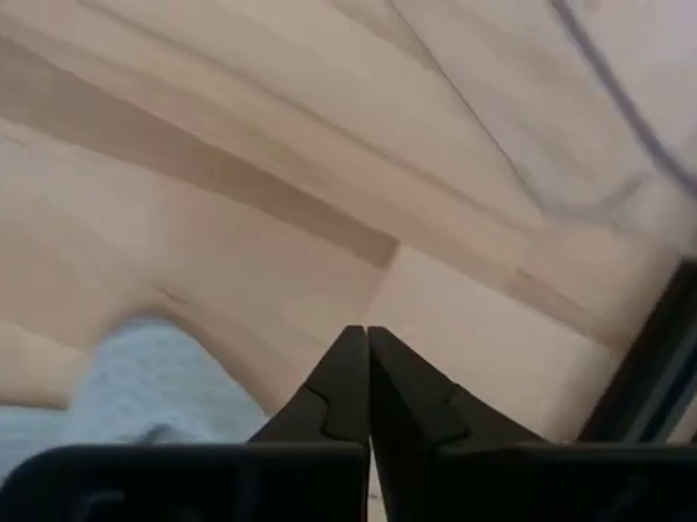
Of the spot at (443,93) and the spot at (628,335), which has the smaller depth?
=> The spot at (443,93).
Of the spot at (308,300) and the spot at (294,403), which has the smaller depth?
=> The spot at (294,403).
How far into the scene is the spot at (526,203), counting from the camera? In inches, please.
=> 7.8 inches.
Report the point-to-point distance between the spot at (294,403) and the spot at (628,335). In inches, please.
=> 7.7 inches.
Need depth of the spot at (536,295) from the camera. In inches, please.
=> 8.0 inches.
Please determine how far apart the spot at (530,196) and the spot at (308,300) are. In inches, please.
=> 4.0 inches.
Say the depth of the spot at (530,196). In inches, please.
=> 7.8 inches.
Please determine how far apart the spot at (526,203) and the spot at (536,295) are. In inches, please.
=> 1.5 inches.
